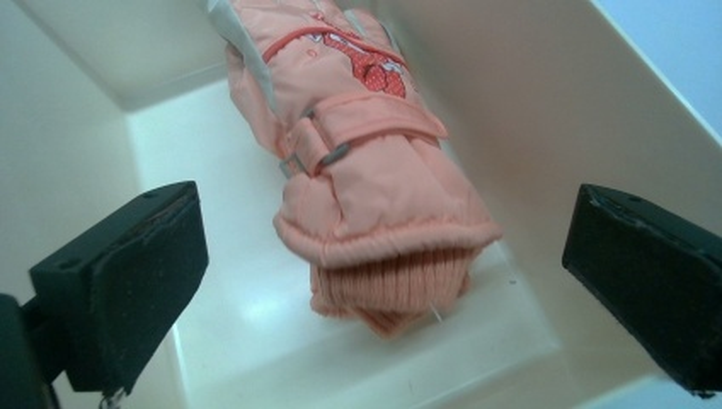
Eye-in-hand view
pink padded glove in frame	True.
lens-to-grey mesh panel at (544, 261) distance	Not visible.
